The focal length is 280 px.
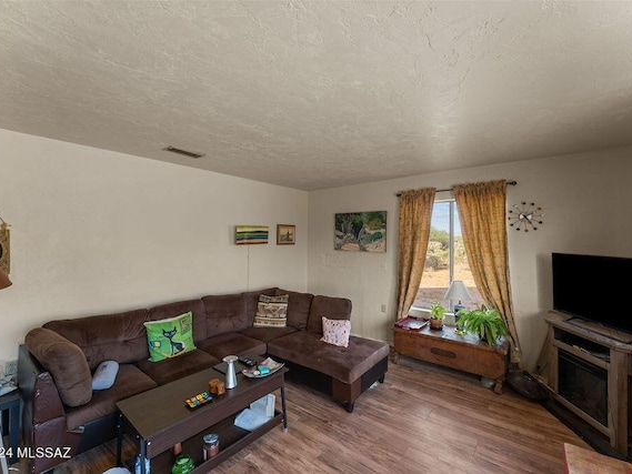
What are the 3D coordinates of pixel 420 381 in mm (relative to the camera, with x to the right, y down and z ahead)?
(1207, 1663, 3180)

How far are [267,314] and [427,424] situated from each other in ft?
7.18

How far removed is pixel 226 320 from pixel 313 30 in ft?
10.5

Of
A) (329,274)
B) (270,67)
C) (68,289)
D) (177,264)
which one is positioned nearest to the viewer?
(270,67)

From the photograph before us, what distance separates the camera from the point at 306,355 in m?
2.90

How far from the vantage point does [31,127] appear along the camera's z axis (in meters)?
2.34

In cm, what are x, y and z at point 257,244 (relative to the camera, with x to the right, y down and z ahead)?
(-91, 12, 437)

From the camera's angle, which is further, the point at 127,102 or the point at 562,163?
the point at 562,163

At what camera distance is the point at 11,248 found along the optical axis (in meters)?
2.42

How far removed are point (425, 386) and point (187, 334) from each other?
2.65m

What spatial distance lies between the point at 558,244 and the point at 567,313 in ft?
2.34

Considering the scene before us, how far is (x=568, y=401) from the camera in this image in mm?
2500

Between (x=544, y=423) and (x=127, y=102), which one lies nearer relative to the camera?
(x=127, y=102)

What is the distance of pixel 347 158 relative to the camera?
3086 millimetres

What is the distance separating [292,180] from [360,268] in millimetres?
1730

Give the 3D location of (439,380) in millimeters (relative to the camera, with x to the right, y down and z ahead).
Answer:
(1434, 1661, 3194)

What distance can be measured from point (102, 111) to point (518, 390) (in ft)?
14.4

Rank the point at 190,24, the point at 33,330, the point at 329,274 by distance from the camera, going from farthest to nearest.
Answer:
1. the point at 329,274
2. the point at 33,330
3. the point at 190,24

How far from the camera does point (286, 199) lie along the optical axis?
4.83 m

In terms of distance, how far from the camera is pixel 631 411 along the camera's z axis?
2.01 m

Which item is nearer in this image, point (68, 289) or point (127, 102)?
point (127, 102)

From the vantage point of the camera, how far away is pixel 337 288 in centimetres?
472

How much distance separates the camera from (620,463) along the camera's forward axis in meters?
1.56
